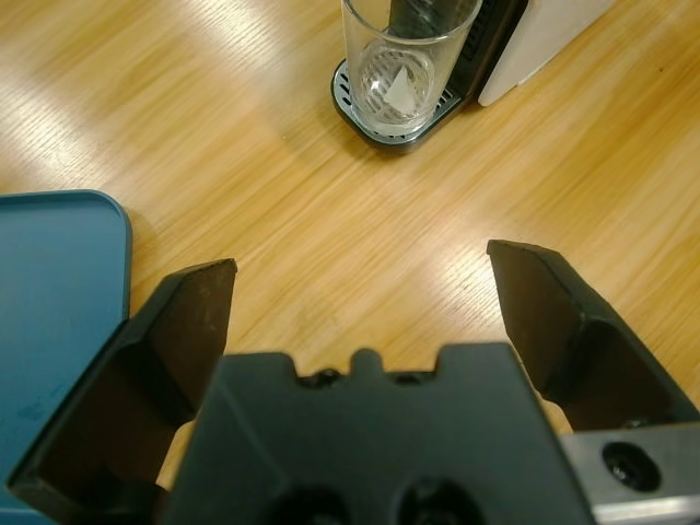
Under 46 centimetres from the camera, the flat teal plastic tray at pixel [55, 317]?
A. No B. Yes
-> B. Yes
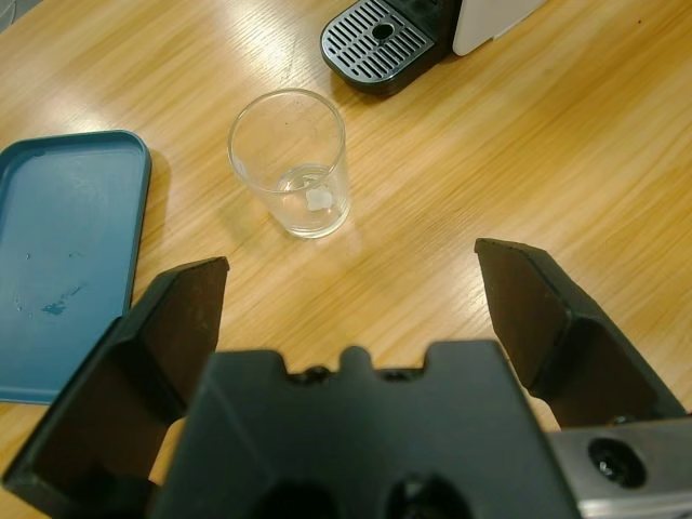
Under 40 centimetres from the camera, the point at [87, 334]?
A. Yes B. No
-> A. Yes
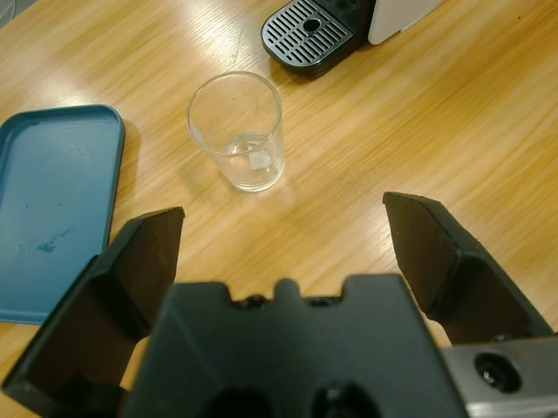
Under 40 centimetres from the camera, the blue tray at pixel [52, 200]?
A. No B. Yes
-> B. Yes
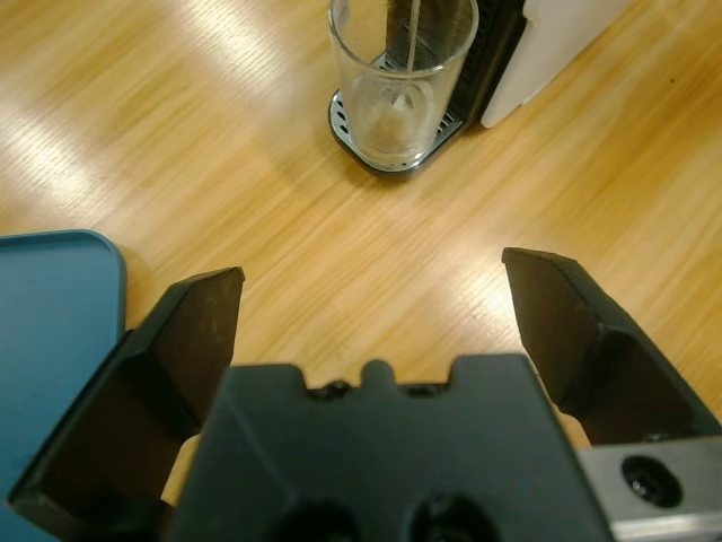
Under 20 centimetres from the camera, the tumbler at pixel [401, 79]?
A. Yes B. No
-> A. Yes
